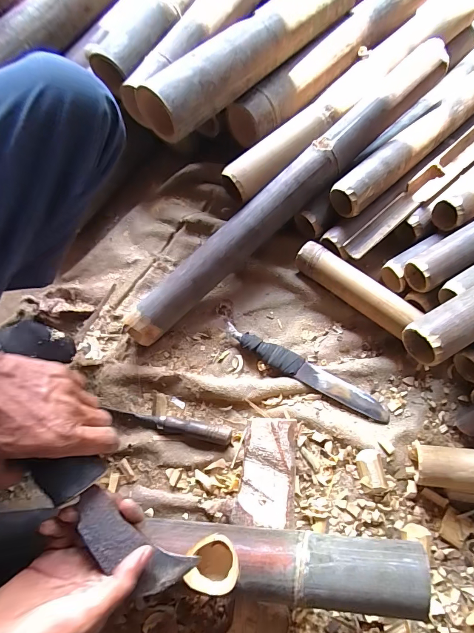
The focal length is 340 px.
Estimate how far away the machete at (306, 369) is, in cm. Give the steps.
Opposite edges: (226, 331), (389, 415)
True size ≈ 28.9 cm
Apparent size = sqrt((389 - 226)^2 + (415 - 331)^2) = 183 px
Depth = focal length * true size / apparent size = 340 * 28.9 / 183 = 53.7 cm
